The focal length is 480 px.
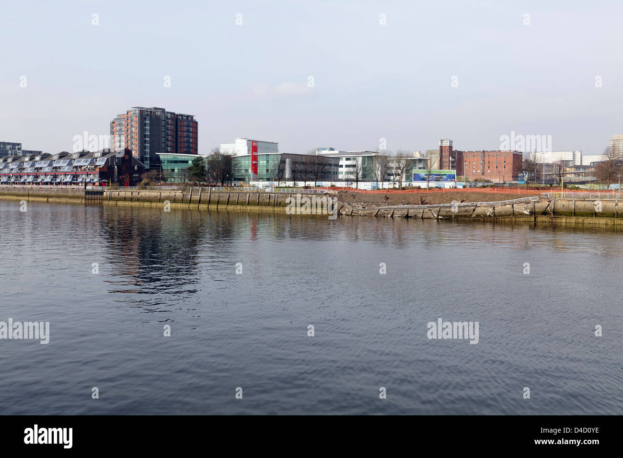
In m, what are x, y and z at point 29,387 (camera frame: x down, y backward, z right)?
(5.42, -16.58, -9.65)

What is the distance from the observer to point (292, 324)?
2400 centimetres

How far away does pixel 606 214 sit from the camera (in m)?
74.2

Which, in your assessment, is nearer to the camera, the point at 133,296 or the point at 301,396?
the point at 301,396

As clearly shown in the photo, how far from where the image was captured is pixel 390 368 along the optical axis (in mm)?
18438

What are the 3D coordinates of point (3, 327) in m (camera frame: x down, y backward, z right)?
(4.71, -23.20, -14.74)

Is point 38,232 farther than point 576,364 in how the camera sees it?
Yes

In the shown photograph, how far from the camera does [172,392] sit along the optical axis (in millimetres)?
16250

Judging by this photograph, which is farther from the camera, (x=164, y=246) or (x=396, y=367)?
(x=164, y=246)

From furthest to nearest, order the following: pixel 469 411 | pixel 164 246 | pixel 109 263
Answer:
pixel 164 246 → pixel 109 263 → pixel 469 411

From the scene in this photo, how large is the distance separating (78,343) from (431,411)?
15056 millimetres

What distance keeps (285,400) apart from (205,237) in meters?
45.8

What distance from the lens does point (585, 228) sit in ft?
233

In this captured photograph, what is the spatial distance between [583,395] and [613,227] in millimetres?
65764

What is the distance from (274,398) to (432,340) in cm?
896

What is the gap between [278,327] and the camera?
2334 centimetres

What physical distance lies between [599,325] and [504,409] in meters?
12.0

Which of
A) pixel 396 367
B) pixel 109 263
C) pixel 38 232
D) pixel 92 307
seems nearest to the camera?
pixel 396 367

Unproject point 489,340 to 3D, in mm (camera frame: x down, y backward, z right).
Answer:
(5007, -21781, 8001)

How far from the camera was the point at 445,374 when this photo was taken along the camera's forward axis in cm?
1788

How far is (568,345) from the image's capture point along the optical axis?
69.4 feet

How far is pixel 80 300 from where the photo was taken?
93.4ft
